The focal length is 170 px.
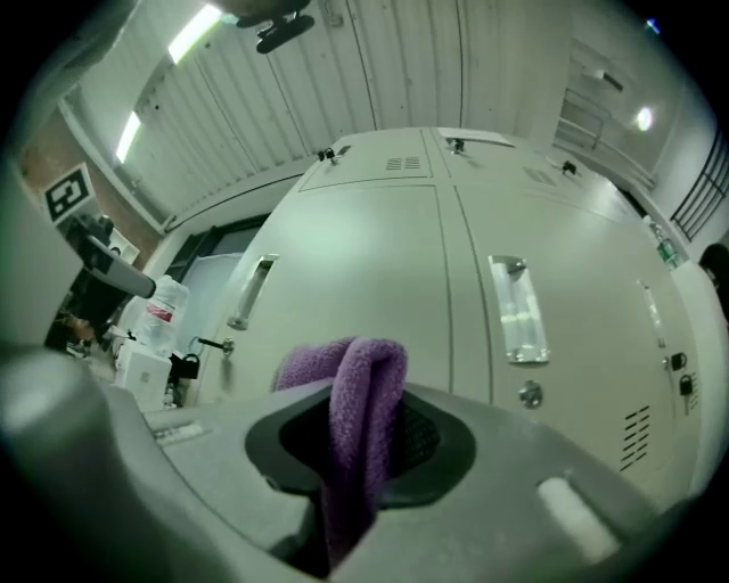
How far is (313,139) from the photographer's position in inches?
52.37

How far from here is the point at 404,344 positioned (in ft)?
0.433

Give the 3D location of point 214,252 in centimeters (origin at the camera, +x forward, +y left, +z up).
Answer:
(202.8, 222.2, 59.4)

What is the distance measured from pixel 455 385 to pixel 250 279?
25.9 centimetres

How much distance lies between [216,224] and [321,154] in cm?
300.4

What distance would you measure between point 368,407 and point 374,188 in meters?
0.292

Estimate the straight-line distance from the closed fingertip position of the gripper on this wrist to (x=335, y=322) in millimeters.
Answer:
57

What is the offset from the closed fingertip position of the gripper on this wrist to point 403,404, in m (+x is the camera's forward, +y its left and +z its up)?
(-0.037, -0.024, 0.002)

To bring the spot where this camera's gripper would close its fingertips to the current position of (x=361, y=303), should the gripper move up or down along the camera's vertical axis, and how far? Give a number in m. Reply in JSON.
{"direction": "up", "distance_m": 0.043}

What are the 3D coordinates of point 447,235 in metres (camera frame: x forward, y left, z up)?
(0.179, -0.092, 0.065)

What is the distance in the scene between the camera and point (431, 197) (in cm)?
22.0

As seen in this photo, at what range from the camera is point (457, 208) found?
0.653ft

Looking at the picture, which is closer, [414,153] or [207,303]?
[414,153]

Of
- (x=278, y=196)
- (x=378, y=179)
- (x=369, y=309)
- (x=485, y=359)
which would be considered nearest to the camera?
(x=485, y=359)

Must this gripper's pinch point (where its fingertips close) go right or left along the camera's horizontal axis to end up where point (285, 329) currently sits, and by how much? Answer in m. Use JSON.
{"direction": "left", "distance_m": 0.073}

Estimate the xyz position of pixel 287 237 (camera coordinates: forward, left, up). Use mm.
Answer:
(236, 116, 82)

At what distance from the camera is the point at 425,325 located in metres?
0.136

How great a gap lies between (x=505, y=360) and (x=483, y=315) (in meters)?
0.040

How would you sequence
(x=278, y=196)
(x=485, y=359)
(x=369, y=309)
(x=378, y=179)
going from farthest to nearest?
(x=278, y=196), (x=378, y=179), (x=369, y=309), (x=485, y=359)

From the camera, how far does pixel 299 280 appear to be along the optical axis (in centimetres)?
18.8

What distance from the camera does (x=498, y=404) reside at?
93mm

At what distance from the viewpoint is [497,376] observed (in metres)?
0.103

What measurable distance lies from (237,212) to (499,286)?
2799mm

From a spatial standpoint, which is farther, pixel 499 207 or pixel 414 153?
pixel 414 153

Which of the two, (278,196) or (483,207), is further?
(278,196)

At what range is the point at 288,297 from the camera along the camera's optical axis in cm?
17.9

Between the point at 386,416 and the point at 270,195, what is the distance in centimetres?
224.1
